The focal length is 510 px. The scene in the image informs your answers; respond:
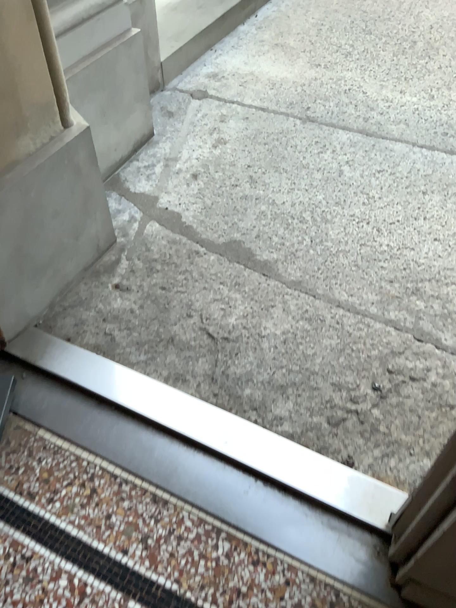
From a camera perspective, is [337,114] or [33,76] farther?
[337,114]

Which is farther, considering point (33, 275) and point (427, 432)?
point (33, 275)

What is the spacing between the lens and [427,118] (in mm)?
2520

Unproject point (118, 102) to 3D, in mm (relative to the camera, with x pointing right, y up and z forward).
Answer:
(-440, 794, 2064)

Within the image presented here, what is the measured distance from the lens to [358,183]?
7.13 ft

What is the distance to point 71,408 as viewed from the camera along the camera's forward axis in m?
1.43

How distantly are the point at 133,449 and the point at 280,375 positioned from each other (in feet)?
1.55

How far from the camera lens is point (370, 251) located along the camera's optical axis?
6.18ft

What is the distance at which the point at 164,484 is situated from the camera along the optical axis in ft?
4.23

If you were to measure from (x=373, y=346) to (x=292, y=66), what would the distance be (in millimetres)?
2015

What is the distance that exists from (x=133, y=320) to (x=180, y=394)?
0.34m

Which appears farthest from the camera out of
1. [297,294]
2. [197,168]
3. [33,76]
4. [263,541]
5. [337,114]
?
[337,114]

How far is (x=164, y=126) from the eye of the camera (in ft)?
8.27

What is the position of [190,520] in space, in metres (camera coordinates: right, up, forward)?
(-0.09, -0.54, 1.23)

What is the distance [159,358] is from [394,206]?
3.81 ft

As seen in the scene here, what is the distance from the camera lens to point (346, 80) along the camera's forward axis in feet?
9.22

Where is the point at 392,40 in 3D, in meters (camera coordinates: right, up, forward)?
(1.03, 1.61, 3.17)

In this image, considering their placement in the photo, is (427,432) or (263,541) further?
(427,432)

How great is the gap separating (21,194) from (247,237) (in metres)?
0.85

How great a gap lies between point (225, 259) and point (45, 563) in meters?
1.11

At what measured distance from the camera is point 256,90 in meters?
2.75

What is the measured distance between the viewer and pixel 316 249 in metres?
1.90

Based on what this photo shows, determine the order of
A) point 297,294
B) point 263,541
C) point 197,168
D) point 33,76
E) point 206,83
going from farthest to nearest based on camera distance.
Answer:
point 206,83
point 197,168
point 297,294
point 33,76
point 263,541
